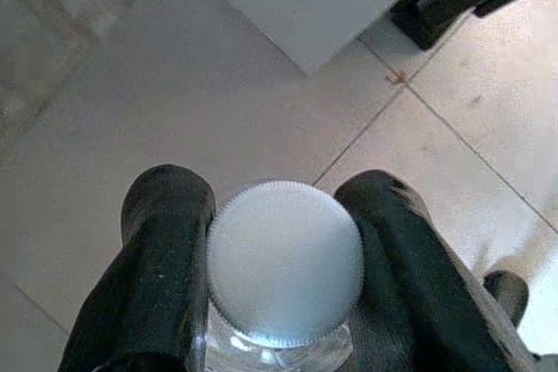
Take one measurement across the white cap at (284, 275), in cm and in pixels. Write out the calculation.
Actual size ≈ 2.9 cm
Opposite edges: (284, 182), (284, 347)
Apparent size = 347 − 182 = 165 px
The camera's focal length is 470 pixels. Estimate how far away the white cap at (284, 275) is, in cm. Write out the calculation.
Depth = focal length × actual size / apparent size = 470 × 2.9 / 165 = 8.3 cm
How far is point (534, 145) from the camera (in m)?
0.68
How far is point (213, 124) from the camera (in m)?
0.65
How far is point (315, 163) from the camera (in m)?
0.66
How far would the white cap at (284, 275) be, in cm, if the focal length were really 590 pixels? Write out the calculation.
Depth = focal length × actual size / apparent size = 590 × 2.9 / 165 = 10.4 cm
